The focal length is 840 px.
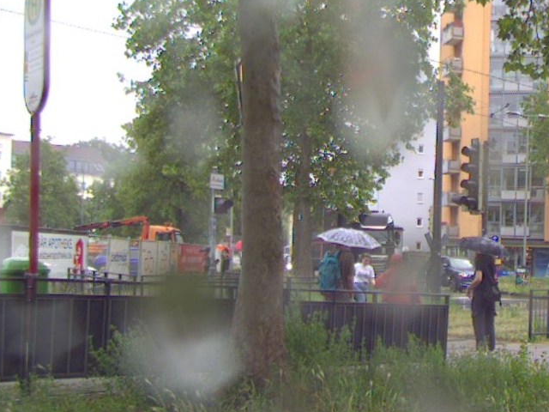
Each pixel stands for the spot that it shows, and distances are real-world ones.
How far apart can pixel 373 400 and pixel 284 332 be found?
1.00 meters

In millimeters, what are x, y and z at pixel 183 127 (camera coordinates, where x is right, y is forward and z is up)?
(-2983, 29252, 2516)

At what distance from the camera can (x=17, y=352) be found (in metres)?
7.54

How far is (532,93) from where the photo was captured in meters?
55.1

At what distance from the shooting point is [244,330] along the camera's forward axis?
6.99m

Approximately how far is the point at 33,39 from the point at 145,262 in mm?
27125

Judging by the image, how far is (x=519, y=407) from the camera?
7.67 m

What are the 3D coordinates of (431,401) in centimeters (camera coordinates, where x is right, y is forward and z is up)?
(144, 752, -171)

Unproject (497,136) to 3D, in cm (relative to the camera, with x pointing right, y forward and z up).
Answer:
(1783, 6605, 529)

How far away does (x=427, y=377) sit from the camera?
7453 mm

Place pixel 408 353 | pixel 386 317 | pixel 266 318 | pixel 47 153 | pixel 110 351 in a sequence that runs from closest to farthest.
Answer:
pixel 110 351, pixel 266 318, pixel 408 353, pixel 386 317, pixel 47 153

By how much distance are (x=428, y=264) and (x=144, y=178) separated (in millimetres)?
34704

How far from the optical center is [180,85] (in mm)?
27919

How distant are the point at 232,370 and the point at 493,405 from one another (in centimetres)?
250

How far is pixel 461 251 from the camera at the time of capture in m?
12.9

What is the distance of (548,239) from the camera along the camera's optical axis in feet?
212

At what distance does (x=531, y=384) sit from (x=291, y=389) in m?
3.06

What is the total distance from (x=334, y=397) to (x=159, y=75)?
862 inches

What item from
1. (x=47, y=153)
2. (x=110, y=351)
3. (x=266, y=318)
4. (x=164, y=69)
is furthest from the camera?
(x=47, y=153)

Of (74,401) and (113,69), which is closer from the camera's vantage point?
(74,401)

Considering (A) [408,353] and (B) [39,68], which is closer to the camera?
(B) [39,68]

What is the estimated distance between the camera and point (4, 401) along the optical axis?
6.55 meters

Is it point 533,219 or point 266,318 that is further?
point 533,219
